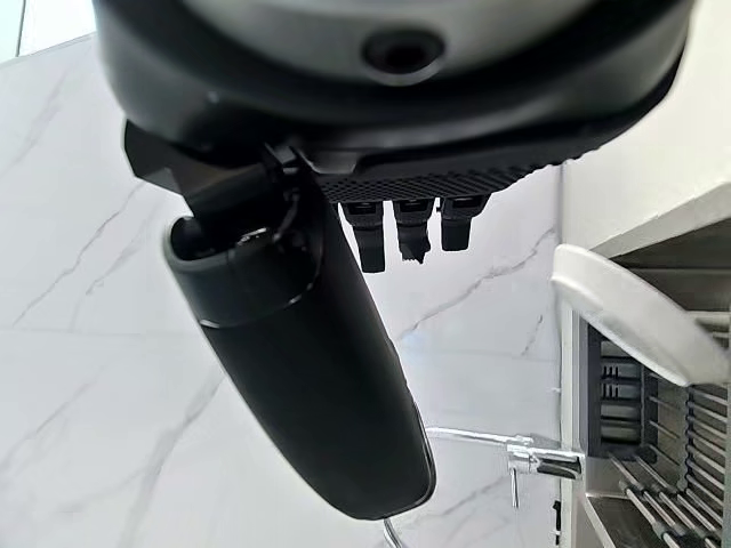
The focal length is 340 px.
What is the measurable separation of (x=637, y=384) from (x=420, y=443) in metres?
0.489

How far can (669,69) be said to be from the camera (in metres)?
0.047

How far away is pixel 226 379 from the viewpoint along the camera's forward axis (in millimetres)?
727

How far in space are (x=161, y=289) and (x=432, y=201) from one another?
0.809m

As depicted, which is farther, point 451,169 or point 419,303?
point 419,303

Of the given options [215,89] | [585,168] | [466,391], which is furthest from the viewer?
[466,391]

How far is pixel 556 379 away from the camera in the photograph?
0.593 metres

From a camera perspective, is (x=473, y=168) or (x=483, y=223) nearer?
(x=473, y=168)

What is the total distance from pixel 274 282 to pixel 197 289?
0.042 feet

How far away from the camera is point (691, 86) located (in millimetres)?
251

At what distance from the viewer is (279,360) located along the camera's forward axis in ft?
0.207

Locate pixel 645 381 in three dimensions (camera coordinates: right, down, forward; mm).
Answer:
(351, 119, 424)

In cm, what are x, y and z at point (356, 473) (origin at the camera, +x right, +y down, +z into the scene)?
(-0.1, 4.1, 7.5)

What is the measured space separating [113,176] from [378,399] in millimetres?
1020

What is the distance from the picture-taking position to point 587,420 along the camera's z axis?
0.456m

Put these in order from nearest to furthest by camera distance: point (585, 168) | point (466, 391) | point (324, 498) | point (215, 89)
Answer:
point (215, 89)
point (324, 498)
point (585, 168)
point (466, 391)

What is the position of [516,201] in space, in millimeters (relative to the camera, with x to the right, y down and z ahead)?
(278, -152, 620)

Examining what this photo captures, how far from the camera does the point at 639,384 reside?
1.412 feet

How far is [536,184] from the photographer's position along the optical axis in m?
0.611

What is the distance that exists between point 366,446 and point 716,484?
0.422m

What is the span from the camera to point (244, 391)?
0.066m

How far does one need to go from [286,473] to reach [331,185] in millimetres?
745

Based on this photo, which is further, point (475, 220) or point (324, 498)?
point (475, 220)
